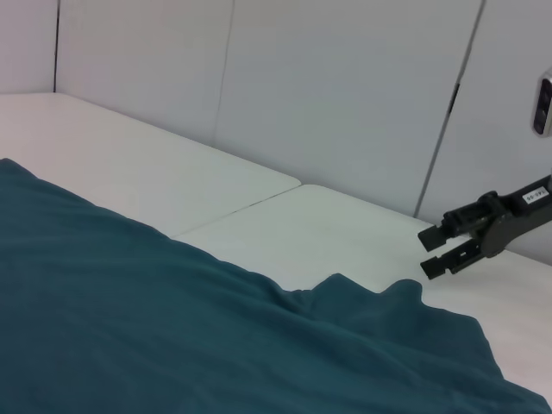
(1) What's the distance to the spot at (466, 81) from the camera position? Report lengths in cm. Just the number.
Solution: 75.3
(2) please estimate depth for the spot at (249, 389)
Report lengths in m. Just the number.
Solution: 0.376
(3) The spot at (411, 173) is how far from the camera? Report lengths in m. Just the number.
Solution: 0.820
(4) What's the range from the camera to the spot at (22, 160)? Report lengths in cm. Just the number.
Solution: 71.1
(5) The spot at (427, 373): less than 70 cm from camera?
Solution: yes
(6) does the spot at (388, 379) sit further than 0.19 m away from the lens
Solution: yes
